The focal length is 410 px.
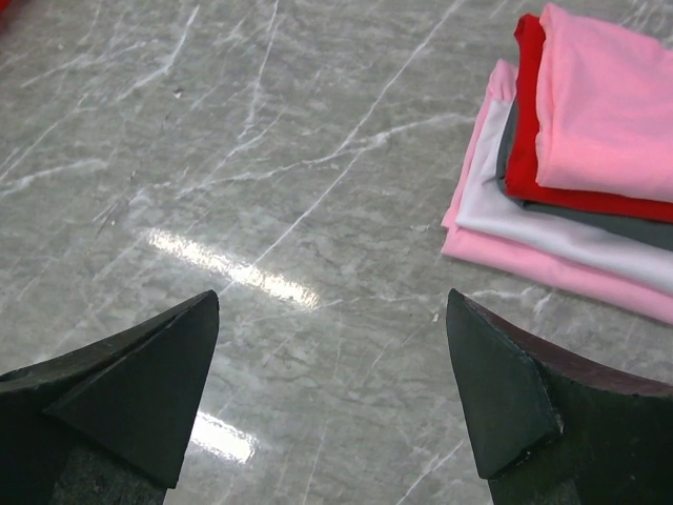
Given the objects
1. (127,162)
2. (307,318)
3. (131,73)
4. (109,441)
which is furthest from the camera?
(131,73)

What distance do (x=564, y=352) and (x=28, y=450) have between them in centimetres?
10.0

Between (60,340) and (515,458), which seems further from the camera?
(60,340)

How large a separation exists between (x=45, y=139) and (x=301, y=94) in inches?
11.38

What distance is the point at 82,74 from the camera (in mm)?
478

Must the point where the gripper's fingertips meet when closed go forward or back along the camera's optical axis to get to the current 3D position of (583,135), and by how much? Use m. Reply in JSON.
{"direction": "forward", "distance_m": 0.124}

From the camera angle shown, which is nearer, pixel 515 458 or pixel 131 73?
pixel 515 458

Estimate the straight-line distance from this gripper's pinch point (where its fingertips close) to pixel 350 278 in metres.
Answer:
0.23

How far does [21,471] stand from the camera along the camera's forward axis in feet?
0.21

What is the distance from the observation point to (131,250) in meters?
0.40

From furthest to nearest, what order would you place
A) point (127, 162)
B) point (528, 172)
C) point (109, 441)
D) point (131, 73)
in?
point (131, 73), point (127, 162), point (528, 172), point (109, 441)

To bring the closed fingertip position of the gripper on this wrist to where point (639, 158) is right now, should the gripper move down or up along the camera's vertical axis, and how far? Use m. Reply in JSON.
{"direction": "up", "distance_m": 0.078}

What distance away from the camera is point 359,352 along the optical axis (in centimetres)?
35.5

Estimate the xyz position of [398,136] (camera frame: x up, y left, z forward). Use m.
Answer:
(0.115, -0.054, 0.416)

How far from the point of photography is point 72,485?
0.241 feet

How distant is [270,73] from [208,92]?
7.1cm

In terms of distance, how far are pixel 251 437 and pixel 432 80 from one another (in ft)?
1.26

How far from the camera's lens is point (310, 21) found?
1.545 ft

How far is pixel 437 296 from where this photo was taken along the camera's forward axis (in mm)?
364

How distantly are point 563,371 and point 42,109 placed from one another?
0.58 m

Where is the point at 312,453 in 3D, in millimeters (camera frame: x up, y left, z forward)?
(-165, 26, 334)

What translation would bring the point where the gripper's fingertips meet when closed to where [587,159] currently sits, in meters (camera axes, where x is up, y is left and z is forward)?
(0.078, -0.163, 0.117)

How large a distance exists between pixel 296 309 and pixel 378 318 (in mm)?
73

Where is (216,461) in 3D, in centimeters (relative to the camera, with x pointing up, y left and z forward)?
(-17.4, 10.6, 33.9)

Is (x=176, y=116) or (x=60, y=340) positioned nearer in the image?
(x=60, y=340)

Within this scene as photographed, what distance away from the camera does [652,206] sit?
11.33 inches

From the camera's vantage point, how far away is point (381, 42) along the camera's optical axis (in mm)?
453
